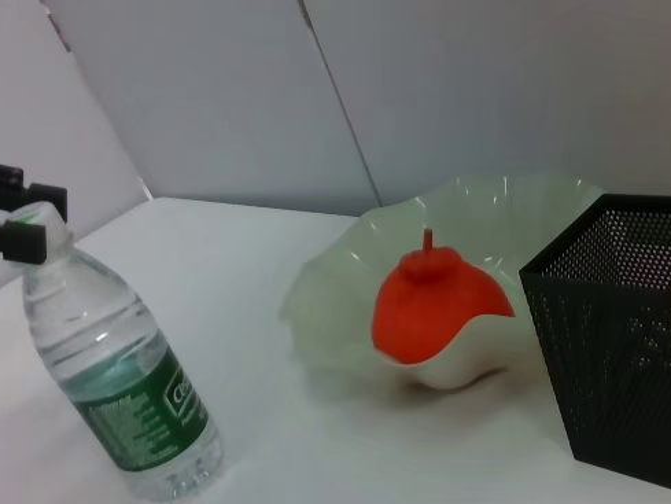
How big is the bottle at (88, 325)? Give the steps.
True size ≈ 18.3 cm
Edges: (13, 213), (197, 488)
Size in the image = √((197 - 13)² + (488 - 213)²) = 331 px
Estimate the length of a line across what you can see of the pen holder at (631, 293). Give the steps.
True size ≈ 12.8 cm
Edges: (622, 473), (639, 196)
Size in the image = √((639 - 622)² + (473 - 196)²) = 278 px
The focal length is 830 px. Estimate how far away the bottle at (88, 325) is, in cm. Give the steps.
Depth = focal length · true size / size in the image = 830 · 18.3 / 331 = 45.9 cm
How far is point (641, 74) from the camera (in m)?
0.519
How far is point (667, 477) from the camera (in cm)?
37.1
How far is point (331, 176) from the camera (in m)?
0.782
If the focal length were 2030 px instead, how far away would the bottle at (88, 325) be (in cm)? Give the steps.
Depth = focal length · true size / size in the image = 2030 · 18.3 / 331 = 112.2 cm
